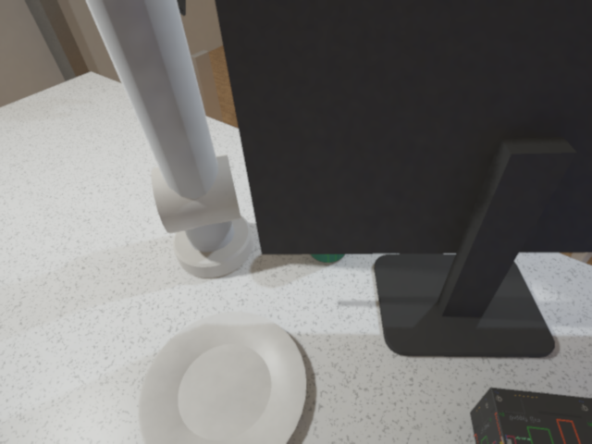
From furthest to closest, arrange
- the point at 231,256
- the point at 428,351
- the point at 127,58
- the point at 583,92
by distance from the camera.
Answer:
the point at 231,256
the point at 428,351
the point at 127,58
the point at 583,92

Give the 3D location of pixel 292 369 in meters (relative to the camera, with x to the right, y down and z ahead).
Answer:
(-0.004, 0.188, 0.466)

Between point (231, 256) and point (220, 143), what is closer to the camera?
point (231, 256)

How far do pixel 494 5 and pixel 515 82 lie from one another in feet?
0.226

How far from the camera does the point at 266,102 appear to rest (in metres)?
0.324

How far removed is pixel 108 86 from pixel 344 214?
3.461ft

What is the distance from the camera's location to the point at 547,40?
0.918 feet

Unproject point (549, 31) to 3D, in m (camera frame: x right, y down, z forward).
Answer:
(0.191, -0.143, 0.276)

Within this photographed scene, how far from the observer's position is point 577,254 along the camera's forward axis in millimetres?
1489

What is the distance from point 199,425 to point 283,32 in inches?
16.86

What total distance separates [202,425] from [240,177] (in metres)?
0.481

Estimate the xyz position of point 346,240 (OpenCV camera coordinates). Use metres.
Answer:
(0.062, 0.023, 0.448)

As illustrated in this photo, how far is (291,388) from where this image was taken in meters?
0.450

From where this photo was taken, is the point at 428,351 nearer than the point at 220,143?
Yes

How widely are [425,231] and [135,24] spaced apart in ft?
1.192

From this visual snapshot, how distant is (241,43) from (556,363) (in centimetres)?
52.4

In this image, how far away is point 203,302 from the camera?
0.560 m

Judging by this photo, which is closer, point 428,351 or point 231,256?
point 428,351

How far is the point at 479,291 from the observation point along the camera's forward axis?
467 millimetres

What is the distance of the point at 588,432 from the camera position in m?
0.343

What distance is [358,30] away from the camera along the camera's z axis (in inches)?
11.02

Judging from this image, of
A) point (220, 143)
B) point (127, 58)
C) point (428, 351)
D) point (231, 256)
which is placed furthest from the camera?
point (220, 143)

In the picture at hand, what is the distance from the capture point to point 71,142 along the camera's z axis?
0.915 metres
